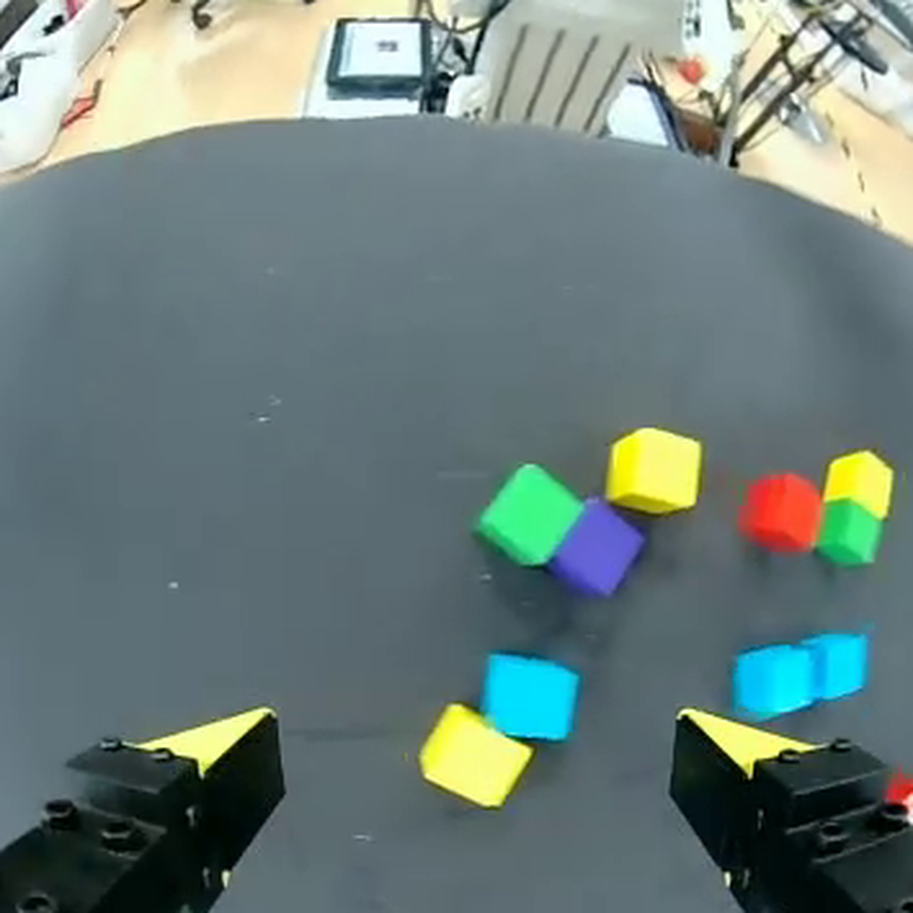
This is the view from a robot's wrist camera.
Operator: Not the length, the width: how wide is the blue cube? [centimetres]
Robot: 3.9
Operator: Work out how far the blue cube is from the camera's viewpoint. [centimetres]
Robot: 21.2
